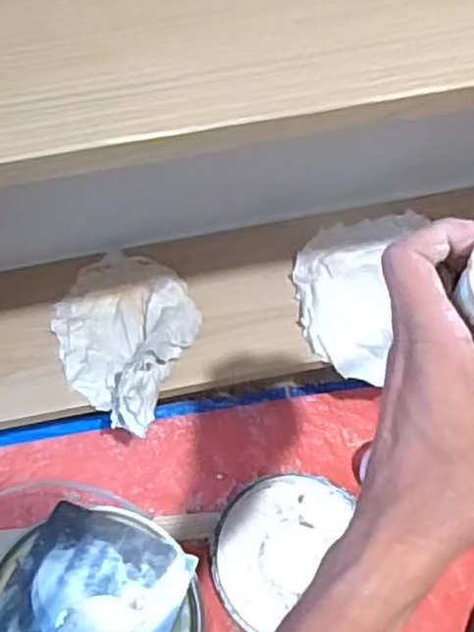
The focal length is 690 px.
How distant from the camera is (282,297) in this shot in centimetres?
70.9

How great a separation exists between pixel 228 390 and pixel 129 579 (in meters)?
0.299

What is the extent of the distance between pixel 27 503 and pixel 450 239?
1.762ft

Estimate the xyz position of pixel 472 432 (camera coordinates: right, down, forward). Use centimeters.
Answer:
(9.4, 4.7, 28.6)

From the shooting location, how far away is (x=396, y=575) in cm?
28.4

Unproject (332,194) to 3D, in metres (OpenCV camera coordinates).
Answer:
(0.096, -0.123, 0.738)

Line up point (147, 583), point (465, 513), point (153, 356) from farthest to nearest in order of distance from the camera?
point (153, 356), point (147, 583), point (465, 513)

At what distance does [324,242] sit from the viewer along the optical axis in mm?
725

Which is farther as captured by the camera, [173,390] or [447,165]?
[447,165]

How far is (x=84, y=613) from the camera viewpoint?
462 millimetres

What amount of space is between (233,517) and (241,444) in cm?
7.9

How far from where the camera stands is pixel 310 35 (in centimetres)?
40.8

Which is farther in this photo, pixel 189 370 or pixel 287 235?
pixel 287 235

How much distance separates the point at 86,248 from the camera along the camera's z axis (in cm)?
70.1

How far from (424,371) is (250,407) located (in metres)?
0.458

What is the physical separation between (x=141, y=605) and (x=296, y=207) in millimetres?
429

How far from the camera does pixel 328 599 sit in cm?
28.3

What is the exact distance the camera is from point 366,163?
0.733 metres

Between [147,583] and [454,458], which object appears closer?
[454,458]

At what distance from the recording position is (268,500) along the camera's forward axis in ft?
2.341

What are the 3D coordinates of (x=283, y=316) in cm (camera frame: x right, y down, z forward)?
(4.4, 0.2, 69.7)

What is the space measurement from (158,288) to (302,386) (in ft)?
0.699

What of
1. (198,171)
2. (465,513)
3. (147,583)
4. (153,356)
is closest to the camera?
(465,513)
